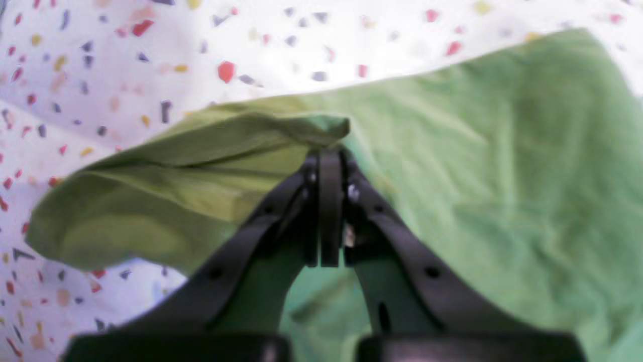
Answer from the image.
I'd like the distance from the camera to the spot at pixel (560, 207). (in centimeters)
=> 15.4 cm
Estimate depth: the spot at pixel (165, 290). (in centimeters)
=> 18.1 cm
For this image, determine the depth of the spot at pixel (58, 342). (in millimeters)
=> 191 mm
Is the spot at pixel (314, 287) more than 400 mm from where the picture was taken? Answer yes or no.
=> No
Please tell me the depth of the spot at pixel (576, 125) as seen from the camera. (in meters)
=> 0.150 m
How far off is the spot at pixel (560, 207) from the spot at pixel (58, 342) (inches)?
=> 13.5 in
